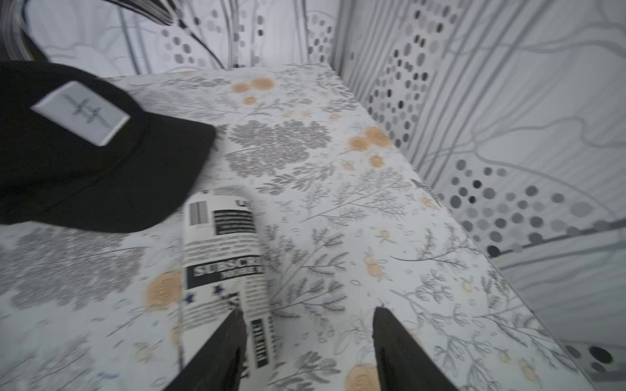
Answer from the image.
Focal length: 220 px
Does the black cap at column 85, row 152 lie left or right of the jaws? Tell me briefly.

Left.

Is my end effector aligned on the printed white packet inside 0.03 metres? Write 1 for yes and 0 for no.

0

Looking at the wrist camera feed, what's the up/down separation between the black cap and the gripper's pointing line? Answer in a sentence.

Nudge it 0.032 metres up.

What is the depth gap between the gripper fingertips and the printed white packet, along the approach direction only? Tell me briefly.

0.070 metres from the fingertips.

